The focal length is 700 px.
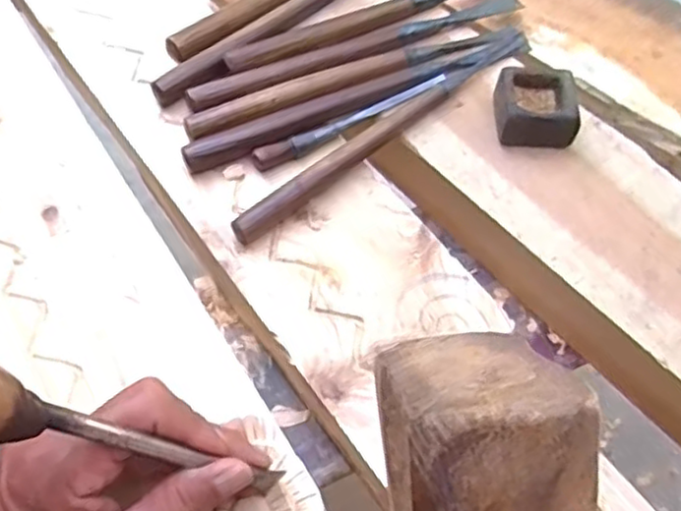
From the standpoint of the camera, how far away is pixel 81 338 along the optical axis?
0.39 m

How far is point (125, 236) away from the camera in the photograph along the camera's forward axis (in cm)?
42.9

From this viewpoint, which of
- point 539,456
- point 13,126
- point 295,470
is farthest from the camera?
point 13,126

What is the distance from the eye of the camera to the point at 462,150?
459 millimetres

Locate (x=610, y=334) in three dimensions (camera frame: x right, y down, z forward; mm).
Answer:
(158, 46, 409)

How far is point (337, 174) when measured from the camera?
17.25 inches

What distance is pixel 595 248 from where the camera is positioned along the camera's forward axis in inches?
16.45

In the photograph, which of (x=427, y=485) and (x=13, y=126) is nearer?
(x=427, y=485)

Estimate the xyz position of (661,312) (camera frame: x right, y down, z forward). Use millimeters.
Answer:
(183, 32, 397)

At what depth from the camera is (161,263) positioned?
1.398ft

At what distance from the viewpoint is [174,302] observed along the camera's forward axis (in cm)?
41.7

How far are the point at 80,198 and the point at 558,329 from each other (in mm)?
315

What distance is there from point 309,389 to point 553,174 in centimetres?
21.0

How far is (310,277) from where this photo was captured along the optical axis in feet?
1.37

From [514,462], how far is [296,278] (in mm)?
269

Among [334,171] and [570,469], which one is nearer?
[570,469]

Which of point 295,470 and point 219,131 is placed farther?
point 219,131

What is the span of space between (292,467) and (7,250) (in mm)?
216

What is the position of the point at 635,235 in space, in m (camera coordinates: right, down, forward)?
(0.178, -0.012, 0.423)

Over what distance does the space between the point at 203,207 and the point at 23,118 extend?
14.8cm

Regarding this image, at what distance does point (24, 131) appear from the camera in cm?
46.6

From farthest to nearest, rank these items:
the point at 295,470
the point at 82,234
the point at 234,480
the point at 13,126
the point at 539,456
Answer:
the point at 13,126 → the point at 82,234 → the point at 295,470 → the point at 234,480 → the point at 539,456

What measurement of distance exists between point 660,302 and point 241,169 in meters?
0.27
